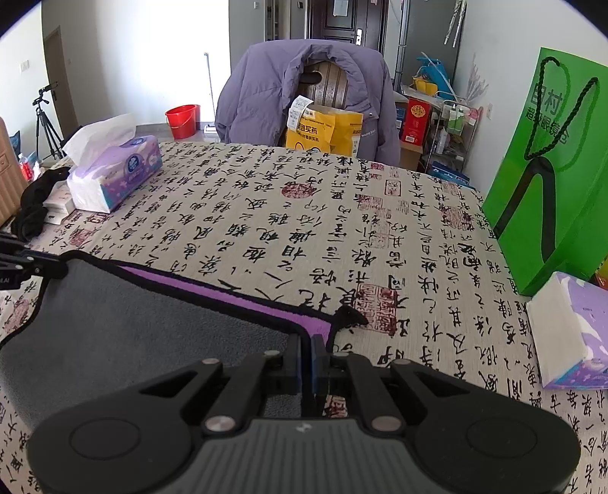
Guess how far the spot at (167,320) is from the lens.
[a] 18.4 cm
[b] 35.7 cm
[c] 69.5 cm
[a]

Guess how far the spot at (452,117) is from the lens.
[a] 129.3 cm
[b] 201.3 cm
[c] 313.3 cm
[a]

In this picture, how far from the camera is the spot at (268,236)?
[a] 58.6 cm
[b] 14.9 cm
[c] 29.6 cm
[c]

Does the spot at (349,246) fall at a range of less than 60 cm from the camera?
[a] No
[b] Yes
[b]

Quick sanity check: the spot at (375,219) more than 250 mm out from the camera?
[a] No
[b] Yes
[b]

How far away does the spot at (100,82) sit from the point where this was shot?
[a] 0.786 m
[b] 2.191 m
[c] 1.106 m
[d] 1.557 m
[b]

